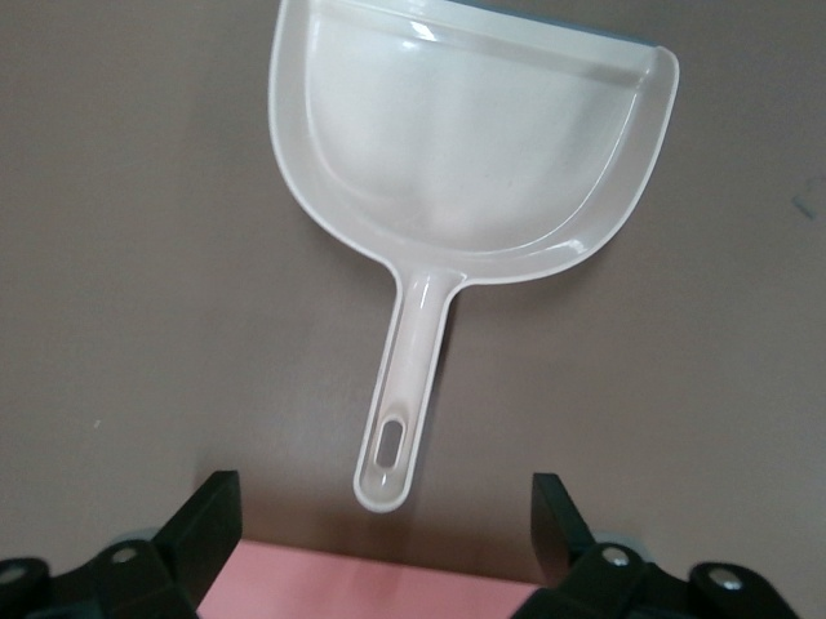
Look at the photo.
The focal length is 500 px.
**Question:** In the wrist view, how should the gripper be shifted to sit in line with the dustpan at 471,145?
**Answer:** 45 mm right, 156 mm up.

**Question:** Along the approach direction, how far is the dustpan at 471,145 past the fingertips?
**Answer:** 168 mm.

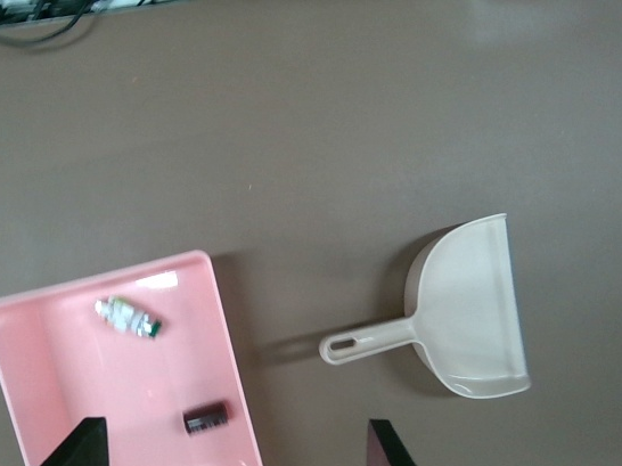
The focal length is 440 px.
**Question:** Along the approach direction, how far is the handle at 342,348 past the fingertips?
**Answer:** 375 mm.

